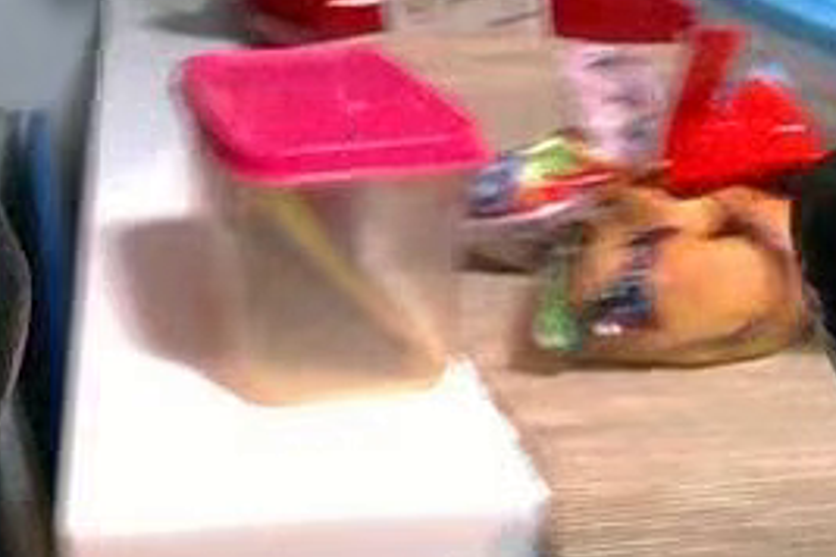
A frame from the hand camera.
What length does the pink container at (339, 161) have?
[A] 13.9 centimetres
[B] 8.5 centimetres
[B]
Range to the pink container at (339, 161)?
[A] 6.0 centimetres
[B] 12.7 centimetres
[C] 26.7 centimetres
[C]
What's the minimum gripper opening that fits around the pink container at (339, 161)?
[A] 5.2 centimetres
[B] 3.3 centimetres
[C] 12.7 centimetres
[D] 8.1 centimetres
[A]
